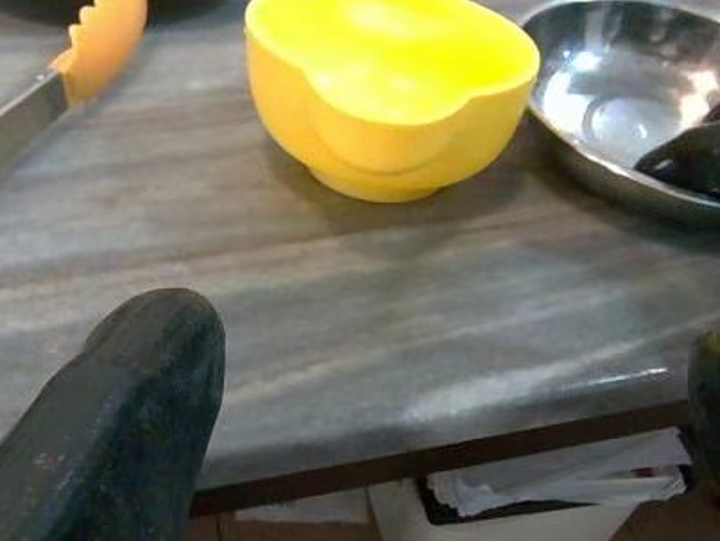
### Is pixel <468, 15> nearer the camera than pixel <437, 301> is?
No.

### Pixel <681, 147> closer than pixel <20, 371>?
No.

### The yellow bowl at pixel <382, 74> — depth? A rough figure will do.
Approximately 303 millimetres.

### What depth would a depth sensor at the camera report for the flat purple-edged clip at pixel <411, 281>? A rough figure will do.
No flat purple-edged clip visible.

